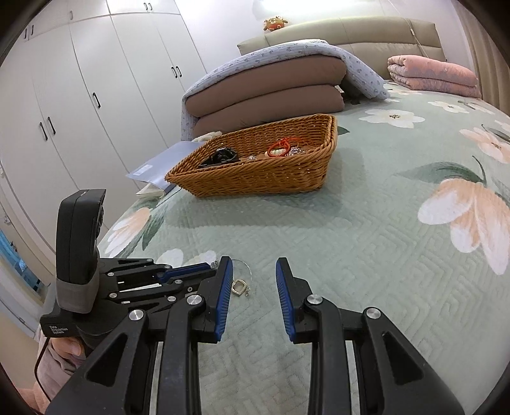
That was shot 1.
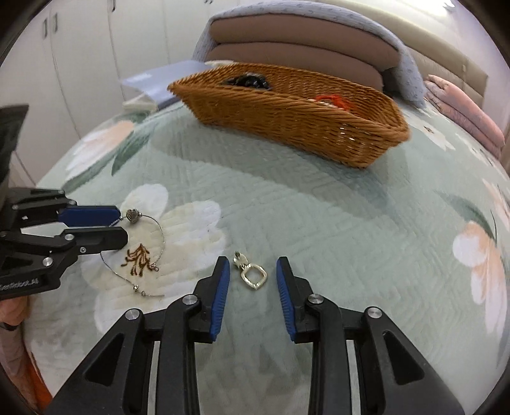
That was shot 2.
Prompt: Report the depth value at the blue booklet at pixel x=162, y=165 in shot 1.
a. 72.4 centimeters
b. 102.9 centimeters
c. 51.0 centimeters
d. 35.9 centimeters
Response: c.

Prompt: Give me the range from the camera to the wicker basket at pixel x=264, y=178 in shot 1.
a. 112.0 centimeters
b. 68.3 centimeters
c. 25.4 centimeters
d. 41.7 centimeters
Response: c.

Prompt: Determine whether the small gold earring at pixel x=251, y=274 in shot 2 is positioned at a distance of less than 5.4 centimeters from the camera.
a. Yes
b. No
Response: b.

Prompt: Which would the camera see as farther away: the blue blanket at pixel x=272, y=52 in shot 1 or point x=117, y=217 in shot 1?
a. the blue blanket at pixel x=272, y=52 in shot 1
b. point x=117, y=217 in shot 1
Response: b.

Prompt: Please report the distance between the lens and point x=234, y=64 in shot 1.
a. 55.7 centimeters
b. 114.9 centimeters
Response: a.

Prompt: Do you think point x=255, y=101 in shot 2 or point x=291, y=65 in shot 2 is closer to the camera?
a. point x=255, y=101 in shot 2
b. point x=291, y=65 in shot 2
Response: a.

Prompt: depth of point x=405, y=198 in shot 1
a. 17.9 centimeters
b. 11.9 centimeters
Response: a.

